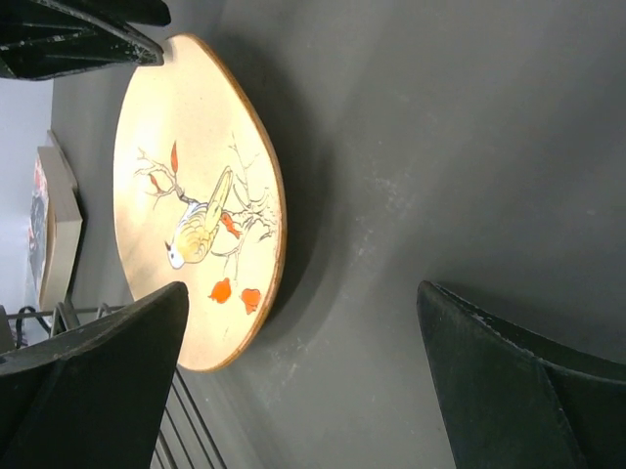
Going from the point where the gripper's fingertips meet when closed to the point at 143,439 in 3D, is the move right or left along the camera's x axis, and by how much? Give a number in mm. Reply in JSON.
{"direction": "left", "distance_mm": 45}

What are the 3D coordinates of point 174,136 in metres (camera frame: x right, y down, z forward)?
(-0.093, -0.069, 0.257)

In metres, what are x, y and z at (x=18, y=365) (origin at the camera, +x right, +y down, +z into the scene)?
(-0.056, 0.024, 0.072)

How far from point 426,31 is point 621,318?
113 millimetres

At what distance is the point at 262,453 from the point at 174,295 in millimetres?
161

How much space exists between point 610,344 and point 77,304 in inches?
22.98

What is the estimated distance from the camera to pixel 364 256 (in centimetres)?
17.0

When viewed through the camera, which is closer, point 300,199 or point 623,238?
point 623,238

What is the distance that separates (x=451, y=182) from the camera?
0.139 metres

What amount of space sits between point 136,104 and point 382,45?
0.661 feet

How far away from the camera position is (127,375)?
9.8 cm

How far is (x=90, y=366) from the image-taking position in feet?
0.269

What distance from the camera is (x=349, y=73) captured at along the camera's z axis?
16.5 centimetres

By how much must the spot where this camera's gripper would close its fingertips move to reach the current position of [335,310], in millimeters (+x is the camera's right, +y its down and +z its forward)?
(14, 15, 36)

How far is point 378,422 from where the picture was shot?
6.84 inches

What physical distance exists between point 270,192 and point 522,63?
0.374ft

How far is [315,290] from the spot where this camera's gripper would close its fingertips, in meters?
0.045

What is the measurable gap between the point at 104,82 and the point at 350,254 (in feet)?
1.098

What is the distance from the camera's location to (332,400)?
0.193 m

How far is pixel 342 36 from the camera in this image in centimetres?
16.6

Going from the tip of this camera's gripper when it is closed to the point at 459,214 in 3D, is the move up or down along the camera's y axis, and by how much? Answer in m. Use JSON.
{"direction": "up", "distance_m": 0.029}

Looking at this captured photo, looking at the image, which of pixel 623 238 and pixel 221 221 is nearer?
pixel 623 238

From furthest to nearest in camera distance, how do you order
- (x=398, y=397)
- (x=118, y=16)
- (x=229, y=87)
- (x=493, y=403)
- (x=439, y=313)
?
(x=118, y=16) → (x=229, y=87) → (x=398, y=397) → (x=439, y=313) → (x=493, y=403)

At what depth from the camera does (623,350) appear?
0.108 m

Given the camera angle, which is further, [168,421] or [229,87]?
[168,421]

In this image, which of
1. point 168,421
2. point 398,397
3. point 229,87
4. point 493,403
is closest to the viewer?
point 493,403

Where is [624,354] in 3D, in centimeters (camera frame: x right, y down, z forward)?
(8.9, 3.3, 10.8)
